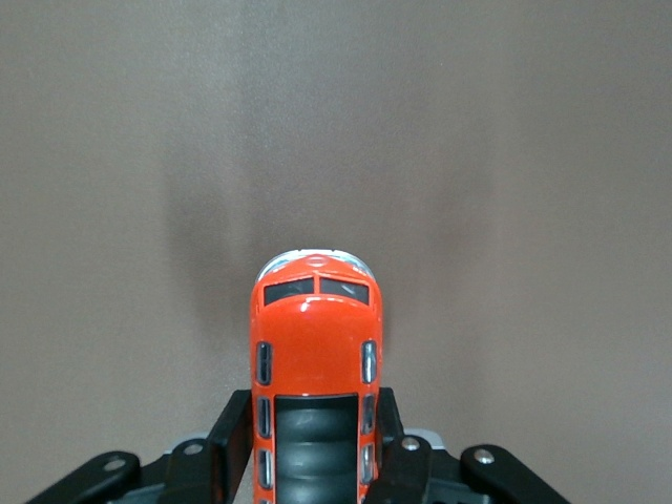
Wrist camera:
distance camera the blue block not visible
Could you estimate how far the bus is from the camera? 129 millimeters
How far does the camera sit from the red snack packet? not in this picture
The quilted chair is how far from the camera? no quilted chair in view
